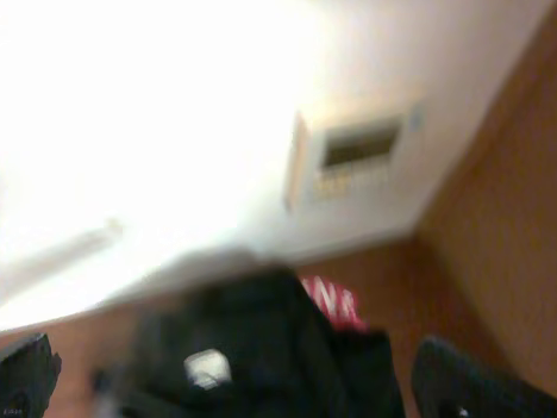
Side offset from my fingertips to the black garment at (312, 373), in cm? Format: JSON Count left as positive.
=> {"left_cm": -6.7}
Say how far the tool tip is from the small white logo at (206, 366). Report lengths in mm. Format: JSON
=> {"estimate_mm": 282}
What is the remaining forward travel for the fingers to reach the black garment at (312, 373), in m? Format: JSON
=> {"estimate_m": 0.172}
